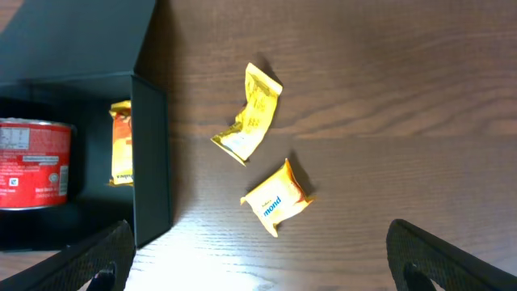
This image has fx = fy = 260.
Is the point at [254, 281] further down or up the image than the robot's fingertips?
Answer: The point at [254, 281] is further down in the image.
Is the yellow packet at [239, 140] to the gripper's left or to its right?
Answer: From what I can see, left.
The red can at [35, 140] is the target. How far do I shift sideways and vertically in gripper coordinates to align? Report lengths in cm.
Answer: The in-plane displacement from the gripper axis to the red can at [35, 140] amounts to 24.7 centimetres to the left and 4.4 centimetres down.
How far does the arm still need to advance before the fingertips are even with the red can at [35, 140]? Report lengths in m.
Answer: Looks like 0.190 metres.
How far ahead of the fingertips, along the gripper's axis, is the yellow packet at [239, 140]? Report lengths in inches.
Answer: About 8.0 inches.
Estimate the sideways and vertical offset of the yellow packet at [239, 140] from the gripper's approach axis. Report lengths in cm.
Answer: Shift 2.0 centimetres to the left and 5.0 centimetres down.
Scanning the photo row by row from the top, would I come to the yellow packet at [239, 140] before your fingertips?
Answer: Yes.
